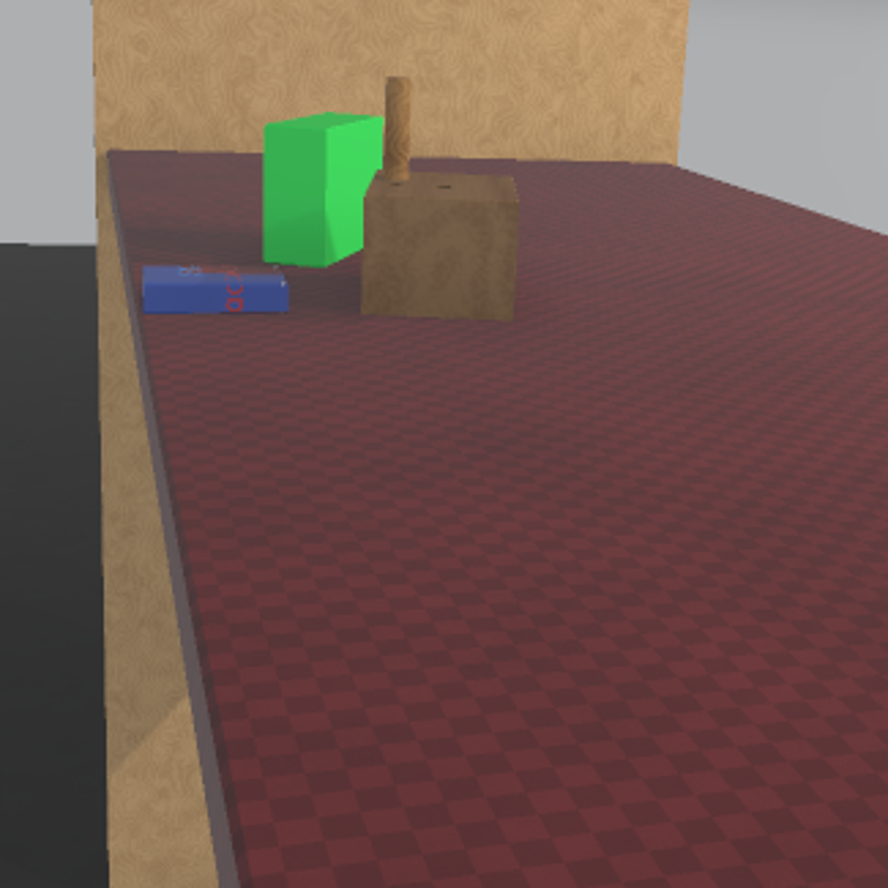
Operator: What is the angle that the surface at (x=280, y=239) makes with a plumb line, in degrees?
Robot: ~0°
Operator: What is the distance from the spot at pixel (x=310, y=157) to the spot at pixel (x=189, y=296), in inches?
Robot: ~6 inches
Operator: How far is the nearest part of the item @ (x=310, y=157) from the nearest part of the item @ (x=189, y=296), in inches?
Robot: ~3 inches
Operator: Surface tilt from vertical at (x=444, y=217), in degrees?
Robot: ~0°
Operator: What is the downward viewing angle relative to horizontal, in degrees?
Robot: ~17°
